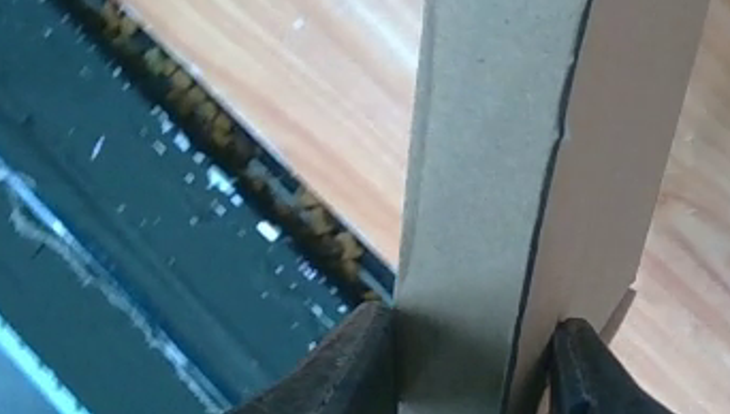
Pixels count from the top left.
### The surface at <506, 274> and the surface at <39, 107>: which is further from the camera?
the surface at <39, 107>

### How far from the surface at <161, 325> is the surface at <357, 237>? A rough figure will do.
9 centimeters

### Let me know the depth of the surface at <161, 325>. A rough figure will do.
33 centimeters

